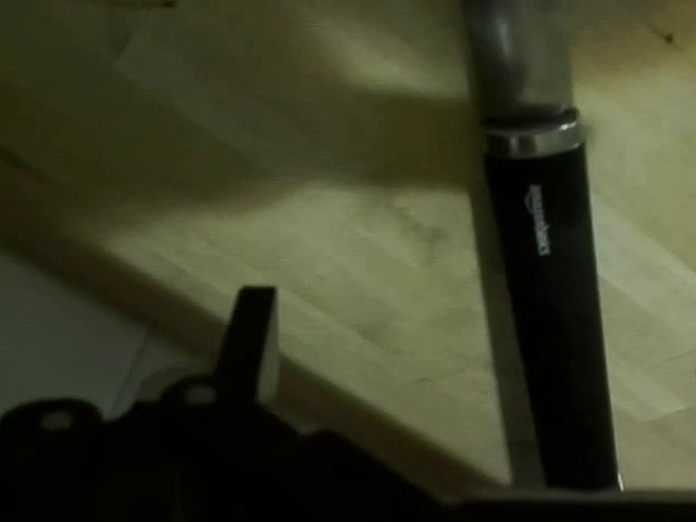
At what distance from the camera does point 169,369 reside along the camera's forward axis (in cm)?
34.6

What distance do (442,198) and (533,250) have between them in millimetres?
42

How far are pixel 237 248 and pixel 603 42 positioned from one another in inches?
5.88

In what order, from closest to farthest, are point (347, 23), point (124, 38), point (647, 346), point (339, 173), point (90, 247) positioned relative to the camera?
point (347, 23) → point (124, 38) → point (339, 173) → point (647, 346) → point (90, 247)

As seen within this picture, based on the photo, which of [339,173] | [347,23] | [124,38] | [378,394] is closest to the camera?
[347,23]

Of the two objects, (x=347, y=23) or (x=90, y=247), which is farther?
(x=90, y=247)

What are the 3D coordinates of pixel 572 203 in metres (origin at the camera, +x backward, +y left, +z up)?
(-0.210, -0.059, 0.015)

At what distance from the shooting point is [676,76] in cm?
19.9

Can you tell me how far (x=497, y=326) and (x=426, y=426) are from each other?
0.279ft

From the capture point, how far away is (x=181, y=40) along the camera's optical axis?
0.742 feet

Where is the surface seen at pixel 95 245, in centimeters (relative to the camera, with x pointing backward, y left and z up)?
(-31.2, 9.9, 0.6)

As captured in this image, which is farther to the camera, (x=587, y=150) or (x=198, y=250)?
(x=198, y=250)

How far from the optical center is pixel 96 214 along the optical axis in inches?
11.70

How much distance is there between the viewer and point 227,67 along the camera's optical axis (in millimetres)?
230

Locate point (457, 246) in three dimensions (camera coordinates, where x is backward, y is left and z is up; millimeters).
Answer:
(-265, -36, 5)

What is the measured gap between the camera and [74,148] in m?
0.27

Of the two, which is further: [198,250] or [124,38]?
[198,250]

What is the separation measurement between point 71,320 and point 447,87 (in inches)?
7.88

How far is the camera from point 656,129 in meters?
0.21

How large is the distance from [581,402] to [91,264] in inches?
7.69

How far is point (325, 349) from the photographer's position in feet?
1.08

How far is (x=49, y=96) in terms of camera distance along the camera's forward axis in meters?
0.26

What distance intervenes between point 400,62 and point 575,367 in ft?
0.35
